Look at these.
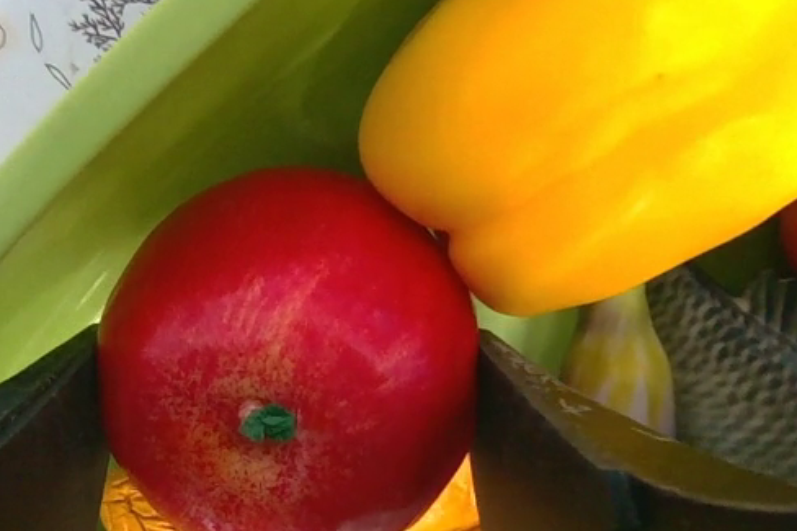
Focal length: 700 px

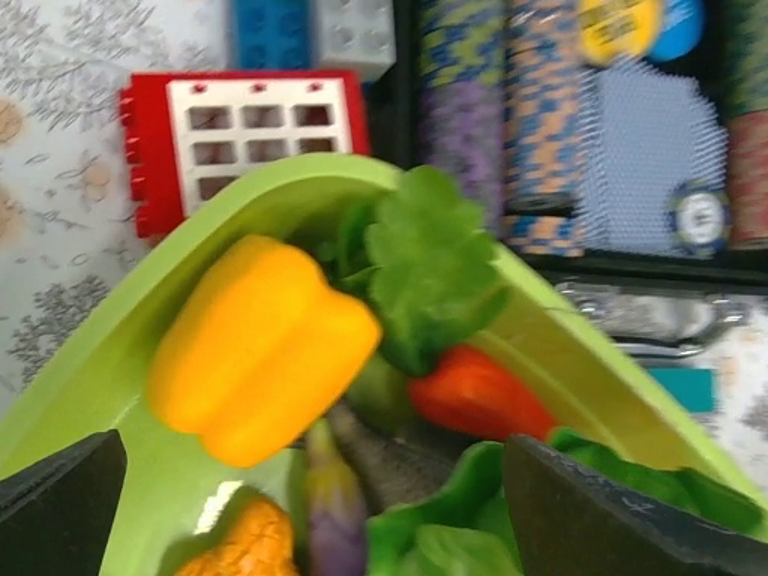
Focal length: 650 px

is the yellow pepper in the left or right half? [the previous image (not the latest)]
Right
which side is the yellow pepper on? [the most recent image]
Left
